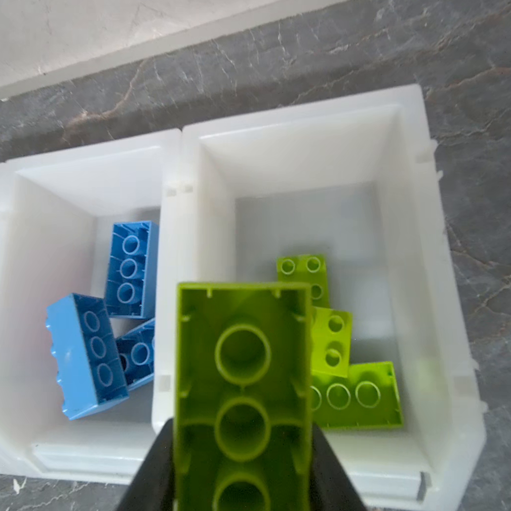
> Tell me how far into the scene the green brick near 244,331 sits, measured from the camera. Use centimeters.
7.9 centimeters
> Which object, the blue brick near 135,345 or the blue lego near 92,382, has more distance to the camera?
The blue brick
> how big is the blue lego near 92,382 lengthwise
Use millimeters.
63 millimeters
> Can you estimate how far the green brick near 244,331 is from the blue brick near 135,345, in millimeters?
154 millimeters
